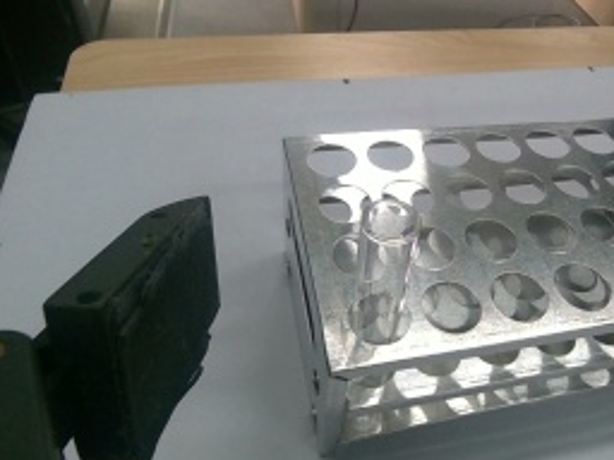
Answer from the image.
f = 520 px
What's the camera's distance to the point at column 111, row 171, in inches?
12.0 inches
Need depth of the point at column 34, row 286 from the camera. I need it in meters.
0.253 meters
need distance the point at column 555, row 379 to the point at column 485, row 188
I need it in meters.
0.082 meters
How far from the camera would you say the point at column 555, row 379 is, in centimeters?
19.9 centimeters
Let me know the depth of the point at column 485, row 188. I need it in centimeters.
19.2 centimeters
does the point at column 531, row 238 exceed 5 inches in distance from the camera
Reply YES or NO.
YES
